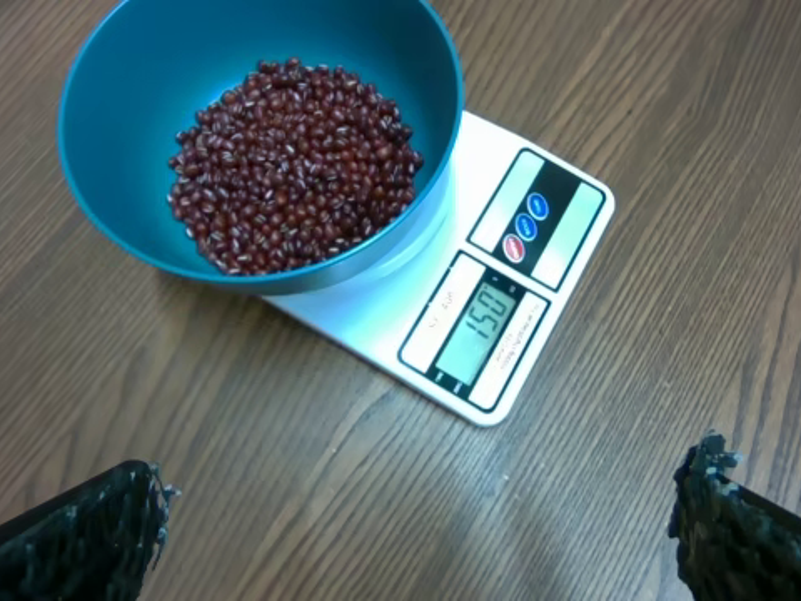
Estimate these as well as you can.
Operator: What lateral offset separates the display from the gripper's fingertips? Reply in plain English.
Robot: The side-to-side move that centers the gripper on the display is 25 mm to the right.
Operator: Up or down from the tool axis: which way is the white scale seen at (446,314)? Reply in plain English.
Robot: In the gripper's frame, pointing straight at the white scale seen at (446,314) requires the gripper to move down.
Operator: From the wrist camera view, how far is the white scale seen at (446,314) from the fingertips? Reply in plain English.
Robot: Distance from the fingertips to the white scale: 184 mm.
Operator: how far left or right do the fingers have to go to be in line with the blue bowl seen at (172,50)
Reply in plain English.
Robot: Laterally, the blue bowl lies away from the gripper tips by 123 mm to the left.
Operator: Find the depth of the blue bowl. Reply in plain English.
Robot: The distance from the camera to the blue bowl is 263 mm.
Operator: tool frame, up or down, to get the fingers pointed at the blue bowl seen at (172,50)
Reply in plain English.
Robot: In the end effector's frame, pointing straight at the blue bowl seen at (172,50) requires the gripper to move up.
